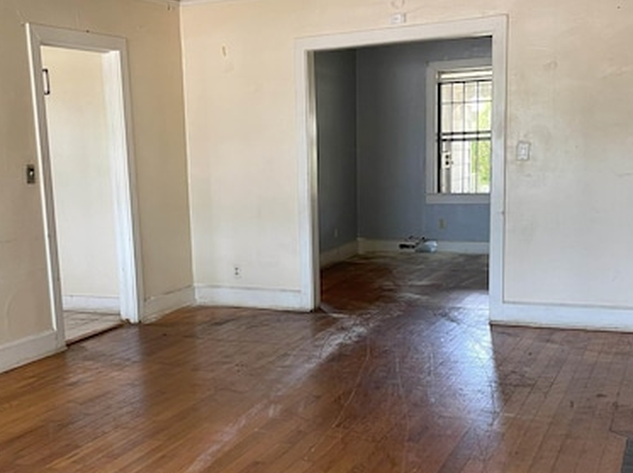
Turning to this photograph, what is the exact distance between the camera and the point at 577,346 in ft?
17.2

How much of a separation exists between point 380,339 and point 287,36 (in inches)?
99.0

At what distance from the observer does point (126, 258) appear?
20.2ft

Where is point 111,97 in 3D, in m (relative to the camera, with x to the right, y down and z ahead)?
(-1.53, -1.03, 6.02)

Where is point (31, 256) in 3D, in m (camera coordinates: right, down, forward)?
(-1.85, 0.13, 5.14)

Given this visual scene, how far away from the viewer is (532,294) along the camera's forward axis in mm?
5837

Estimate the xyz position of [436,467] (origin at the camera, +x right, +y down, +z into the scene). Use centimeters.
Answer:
(50, 95, 332)

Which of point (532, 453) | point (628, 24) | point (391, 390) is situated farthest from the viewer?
point (628, 24)

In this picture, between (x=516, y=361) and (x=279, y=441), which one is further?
(x=516, y=361)

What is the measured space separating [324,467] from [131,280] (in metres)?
3.25

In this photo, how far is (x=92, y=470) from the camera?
332 cm

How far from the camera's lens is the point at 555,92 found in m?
5.65

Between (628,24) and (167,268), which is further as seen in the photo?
(167,268)

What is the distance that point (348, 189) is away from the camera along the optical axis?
982 cm

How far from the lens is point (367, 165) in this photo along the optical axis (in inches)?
395

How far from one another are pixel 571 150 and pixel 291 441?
3.11m

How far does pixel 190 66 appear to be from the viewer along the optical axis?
22.2ft

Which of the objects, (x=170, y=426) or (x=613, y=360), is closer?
(x=170, y=426)

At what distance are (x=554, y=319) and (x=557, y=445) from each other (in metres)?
2.34

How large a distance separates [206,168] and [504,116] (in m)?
2.47

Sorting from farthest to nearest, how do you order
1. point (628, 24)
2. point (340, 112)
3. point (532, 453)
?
point (340, 112) → point (628, 24) → point (532, 453)

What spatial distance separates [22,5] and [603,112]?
3804 mm

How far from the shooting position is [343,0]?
6.20 meters
